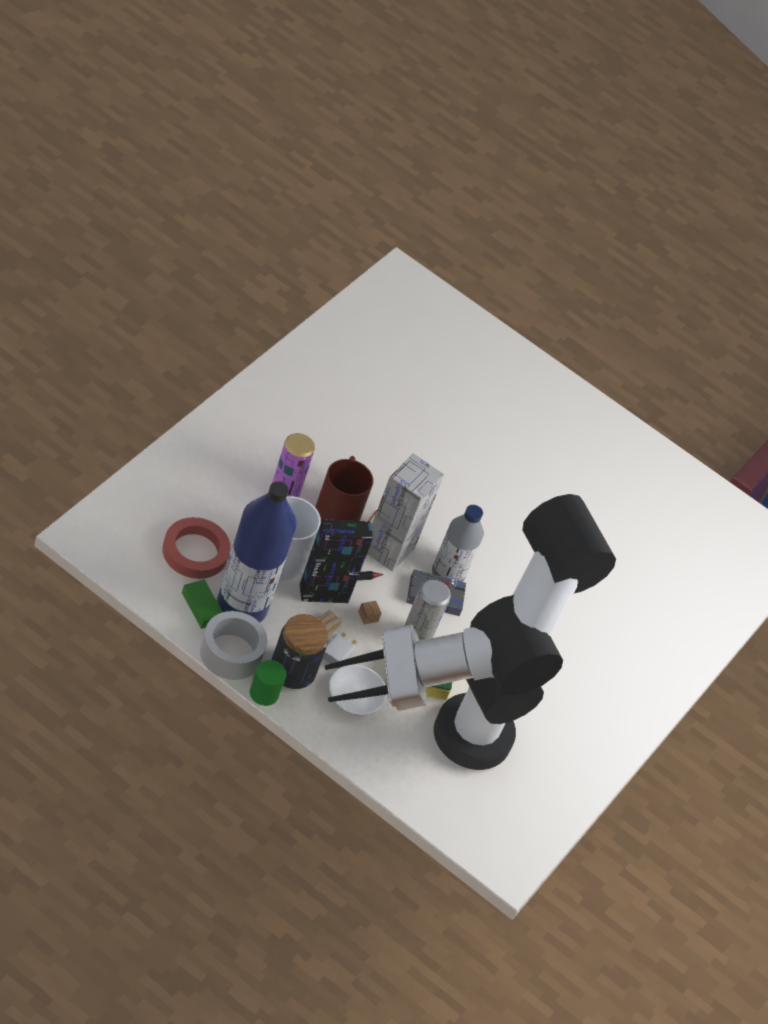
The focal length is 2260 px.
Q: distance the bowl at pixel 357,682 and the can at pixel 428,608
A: Roughly 0.17 m.
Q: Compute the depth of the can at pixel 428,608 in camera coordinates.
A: Roughly 3.71 m.
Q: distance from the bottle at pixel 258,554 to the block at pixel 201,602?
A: Roughly 0.18 m.
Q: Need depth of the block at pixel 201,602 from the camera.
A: Roughly 3.73 m.
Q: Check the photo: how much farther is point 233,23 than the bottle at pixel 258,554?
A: Roughly 2.32 m.
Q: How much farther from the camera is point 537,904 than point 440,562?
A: Roughly 0.59 m.
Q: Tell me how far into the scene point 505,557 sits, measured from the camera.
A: Roughly 3.97 m.
